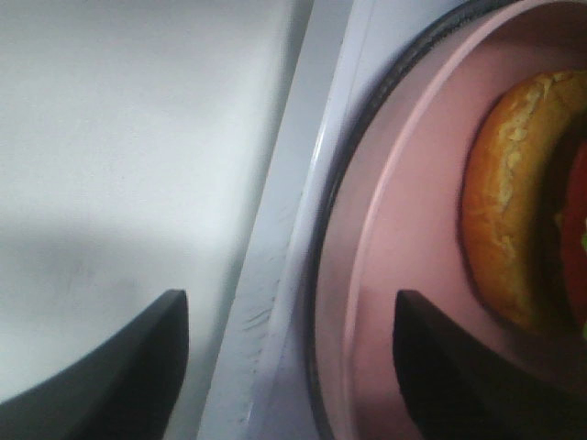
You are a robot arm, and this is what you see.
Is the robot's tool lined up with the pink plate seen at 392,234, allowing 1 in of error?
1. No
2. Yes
1
